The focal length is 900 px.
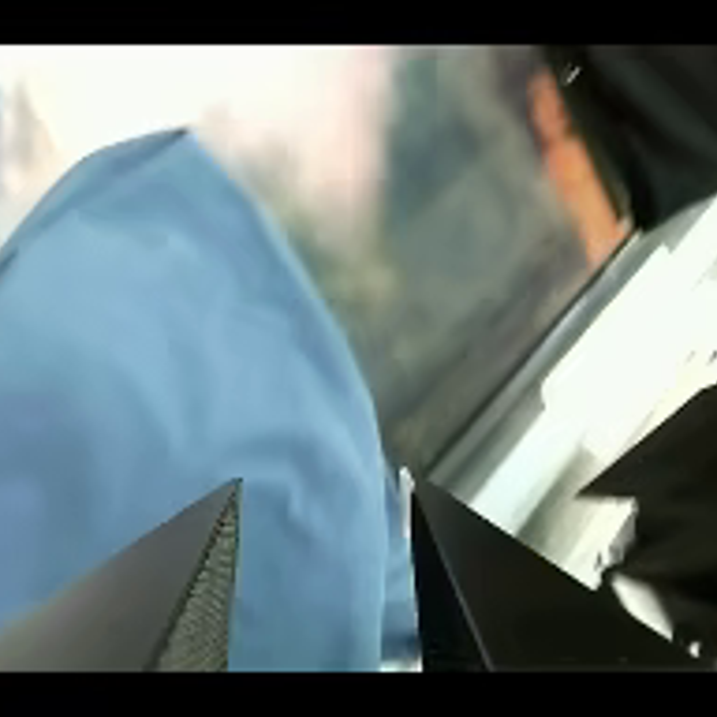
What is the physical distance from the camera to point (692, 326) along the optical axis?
2.452 ft

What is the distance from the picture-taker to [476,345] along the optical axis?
59.5cm

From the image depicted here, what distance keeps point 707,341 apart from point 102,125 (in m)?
0.537

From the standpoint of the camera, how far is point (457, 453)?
1.901ft

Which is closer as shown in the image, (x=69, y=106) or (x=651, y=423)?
(x=69, y=106)

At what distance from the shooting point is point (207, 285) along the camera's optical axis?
1.377 ft

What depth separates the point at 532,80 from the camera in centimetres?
63.7

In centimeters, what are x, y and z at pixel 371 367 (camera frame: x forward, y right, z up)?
(53.6, 0.8, -0.6)

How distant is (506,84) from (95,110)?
0.305m

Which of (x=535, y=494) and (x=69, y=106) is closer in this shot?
(x=69, y=106)

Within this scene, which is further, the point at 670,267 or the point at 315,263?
the point at 670,267

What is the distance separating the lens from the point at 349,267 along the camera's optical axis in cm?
52.7

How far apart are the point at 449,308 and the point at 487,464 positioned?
0.104 metres

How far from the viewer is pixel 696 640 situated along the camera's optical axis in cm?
65.2

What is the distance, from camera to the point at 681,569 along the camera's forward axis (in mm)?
609

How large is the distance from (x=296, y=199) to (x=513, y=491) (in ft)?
0.774

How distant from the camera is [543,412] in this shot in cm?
61.4

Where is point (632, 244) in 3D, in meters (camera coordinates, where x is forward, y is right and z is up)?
(0.712, 0.214, 0.089)

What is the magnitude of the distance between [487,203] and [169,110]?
0.780 feet

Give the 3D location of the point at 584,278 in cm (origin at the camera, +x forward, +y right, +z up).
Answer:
(67.2, 16.7, 5.9)

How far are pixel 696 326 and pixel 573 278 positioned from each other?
15.3 centimetres
